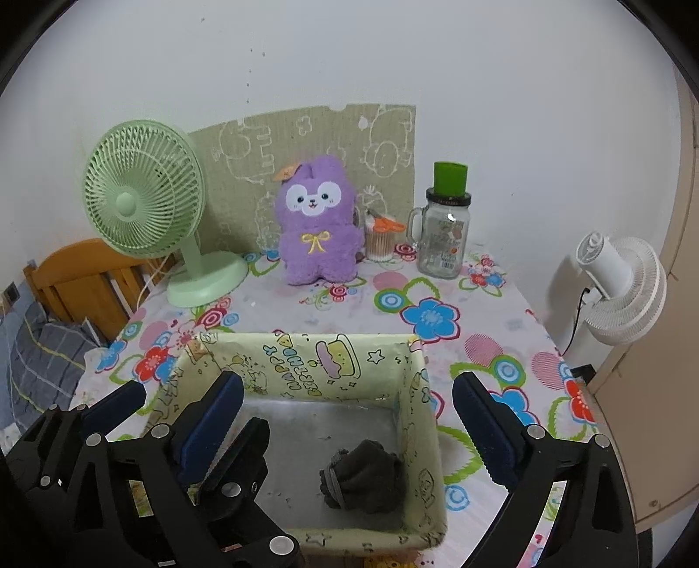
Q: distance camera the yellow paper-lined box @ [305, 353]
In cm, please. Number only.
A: 22
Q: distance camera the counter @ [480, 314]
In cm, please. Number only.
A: 36
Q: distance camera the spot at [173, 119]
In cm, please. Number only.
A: 37
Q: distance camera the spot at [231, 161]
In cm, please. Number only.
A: 45
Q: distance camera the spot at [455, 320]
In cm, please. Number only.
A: 36
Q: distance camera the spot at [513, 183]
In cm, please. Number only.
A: 46
